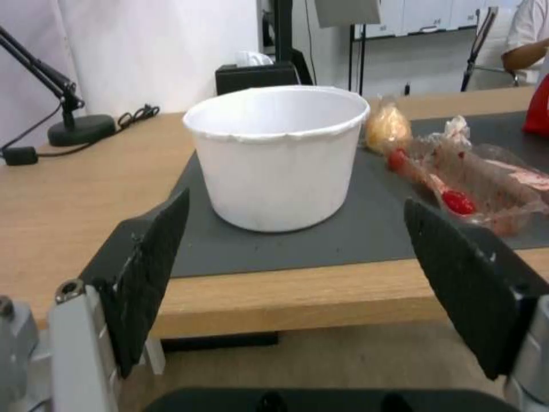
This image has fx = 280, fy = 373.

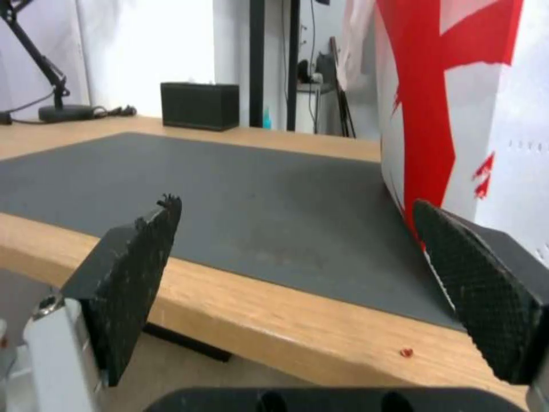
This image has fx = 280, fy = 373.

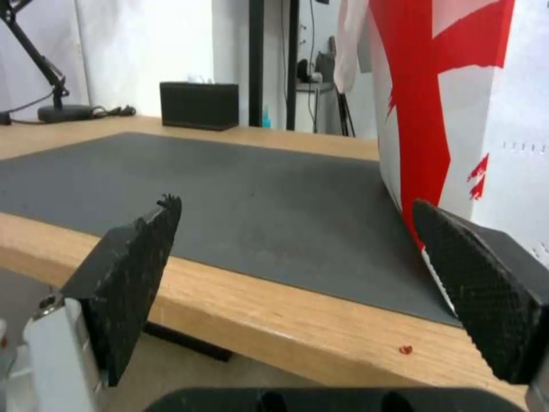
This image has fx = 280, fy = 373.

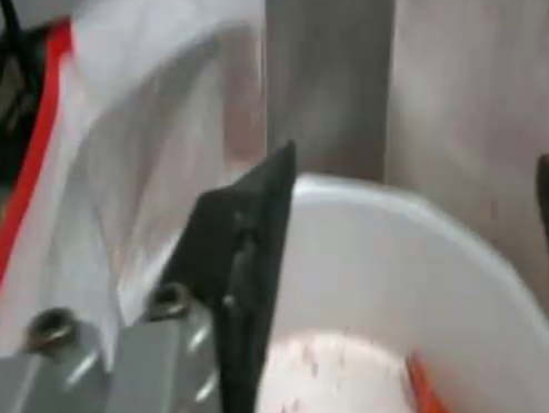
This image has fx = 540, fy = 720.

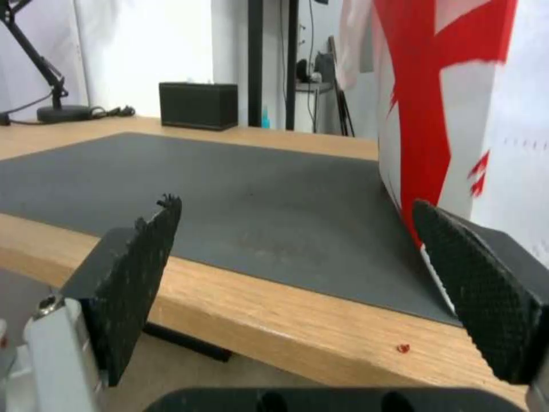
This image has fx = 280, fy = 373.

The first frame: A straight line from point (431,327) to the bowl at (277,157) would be 123.8cm long.
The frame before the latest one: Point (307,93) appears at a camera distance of 30.4cm.
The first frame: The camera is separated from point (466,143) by 46.2cm.
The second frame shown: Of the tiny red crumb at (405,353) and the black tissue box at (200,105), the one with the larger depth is the black tissue box.
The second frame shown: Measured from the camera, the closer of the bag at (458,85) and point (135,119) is the bag at (458,85).
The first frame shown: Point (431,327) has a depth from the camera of 121.0cm.
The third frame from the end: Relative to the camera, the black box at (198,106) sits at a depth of 80.1cm.
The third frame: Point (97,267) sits 7.8cm from the camera.
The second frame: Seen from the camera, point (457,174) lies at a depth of 20.5cm.
